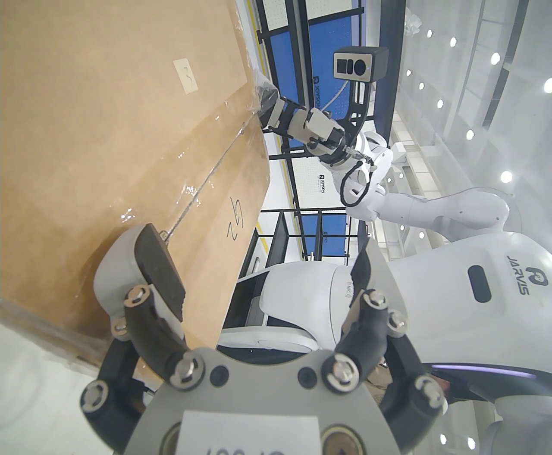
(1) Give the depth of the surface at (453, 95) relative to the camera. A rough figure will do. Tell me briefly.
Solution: Relative to the camera, the surface at (453, 95) sits at a depth of 406 cm.
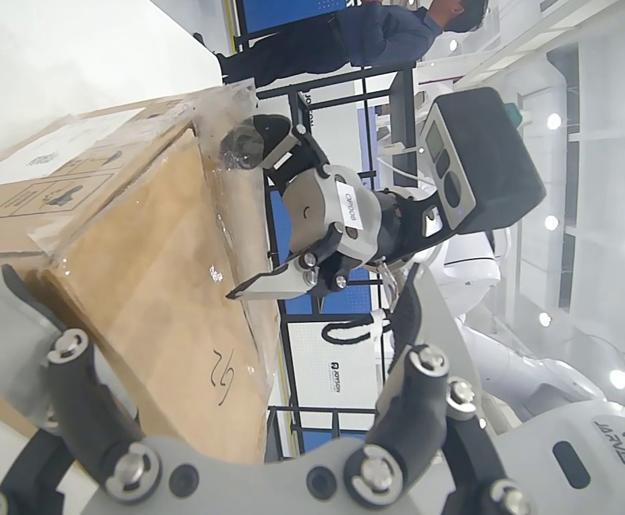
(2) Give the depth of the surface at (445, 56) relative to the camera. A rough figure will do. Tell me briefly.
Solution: Relative to the camera, the surface at (445, 56) sits at a depth of 549 cm.
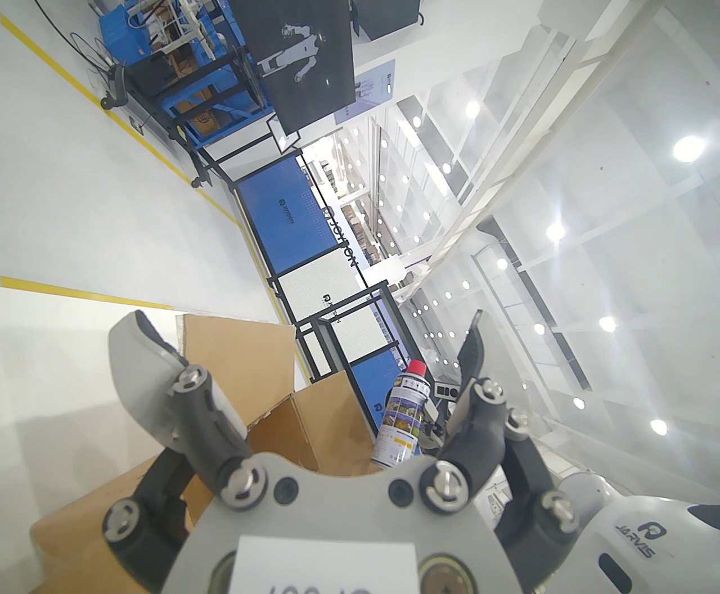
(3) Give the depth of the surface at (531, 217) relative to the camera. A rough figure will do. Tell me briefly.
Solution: Relative to the camera, the surface at (531, 217) sits at a depth of 516 cm.
